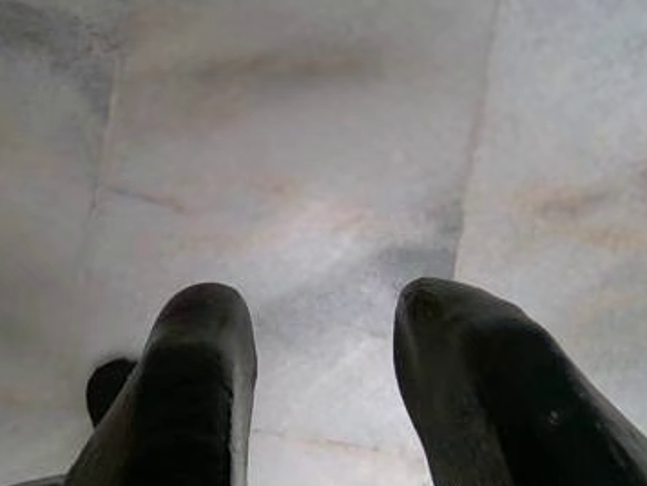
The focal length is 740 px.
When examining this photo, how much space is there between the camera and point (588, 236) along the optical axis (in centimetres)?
67.9

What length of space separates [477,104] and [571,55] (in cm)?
9.9

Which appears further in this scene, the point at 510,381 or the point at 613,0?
the point at 613,0

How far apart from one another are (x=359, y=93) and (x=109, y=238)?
0.857 feet

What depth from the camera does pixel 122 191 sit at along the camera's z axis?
2.099 ft

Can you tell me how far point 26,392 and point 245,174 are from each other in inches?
10.76

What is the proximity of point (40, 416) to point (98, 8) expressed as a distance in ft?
1.22

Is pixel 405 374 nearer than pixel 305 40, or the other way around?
pixel 405 374

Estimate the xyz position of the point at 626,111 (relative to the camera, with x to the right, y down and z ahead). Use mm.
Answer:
(273, -120, 693)

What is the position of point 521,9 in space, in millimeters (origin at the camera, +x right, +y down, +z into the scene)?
(181, -215, 695)

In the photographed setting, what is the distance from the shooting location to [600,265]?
67.8 centimetres

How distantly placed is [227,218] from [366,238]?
0.412 feet

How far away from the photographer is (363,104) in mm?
669

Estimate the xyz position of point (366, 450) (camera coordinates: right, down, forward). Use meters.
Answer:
(0.037, 0.181, 0.638)

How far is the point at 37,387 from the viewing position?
2.017 ft

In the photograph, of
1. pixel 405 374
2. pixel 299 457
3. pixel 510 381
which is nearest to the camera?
pixel 510 381

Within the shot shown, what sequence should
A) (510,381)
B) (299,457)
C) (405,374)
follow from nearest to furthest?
(510,381) → (405,374) → (299,457)

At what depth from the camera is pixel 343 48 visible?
673mm

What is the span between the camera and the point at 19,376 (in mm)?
614

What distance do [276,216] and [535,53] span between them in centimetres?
28.2

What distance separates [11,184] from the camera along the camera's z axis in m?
0.63

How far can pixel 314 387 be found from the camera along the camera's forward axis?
2.095 ft

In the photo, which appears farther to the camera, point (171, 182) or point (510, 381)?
point (171, 182)
